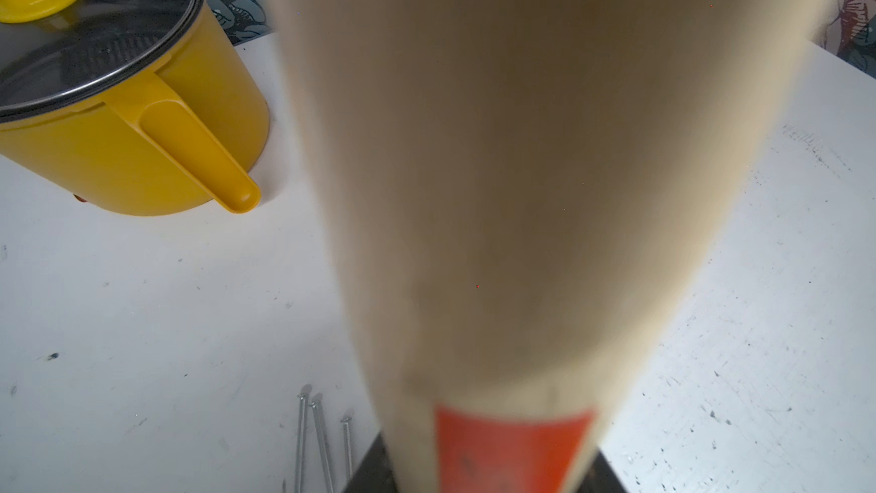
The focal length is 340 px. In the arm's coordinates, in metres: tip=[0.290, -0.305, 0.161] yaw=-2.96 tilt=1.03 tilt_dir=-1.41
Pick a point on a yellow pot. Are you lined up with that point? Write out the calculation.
Yellow pot: at (130, 121)
Spot straight below the gripper: (473, 419)
Error right in the image ≈ -0.197 m
Error up in the image ≈ 0.132 m
Image right, in the arm's axes = (cos(yaw), sin(yaw)) = (cos(-2.96), sin(-2.96)) = (-0.984, -0.181)
Image up, in the arm's axes = (-sin(yaw), cos(yaw)) = (0.181, -0.984)
Move = error right × image right + error up × image up = -0.197 × (-0.984, -0.181) + 0.132 × (0.181, -0.984) = (0.218, -0.094) m
New position = tip + move = (0.290, -0.305) + (0.218, -0.094) = (0.508, -0.399) m
Length of the move = √(0.218² + (-0.094)²) = 0.237 m
Lined up (within 0.02 m)? 0.237 ≥ 0.02, so no
